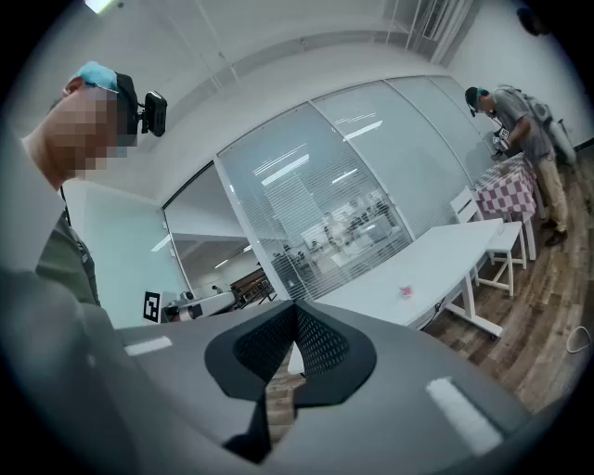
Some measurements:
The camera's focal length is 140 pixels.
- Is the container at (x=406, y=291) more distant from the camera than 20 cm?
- Yes.
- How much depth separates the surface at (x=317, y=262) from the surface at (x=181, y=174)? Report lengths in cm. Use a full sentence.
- The depth of the surface at (x=181, y=174) minus the depth of the surface at (x=317, y=262) comes out to 18.6 cm.
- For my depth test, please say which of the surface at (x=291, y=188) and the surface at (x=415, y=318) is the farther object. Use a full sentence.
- Looking at the surface at (x=291, y=188) and the surface at (x=415, y=318), the one further back is the surface at (x=291, y=188).
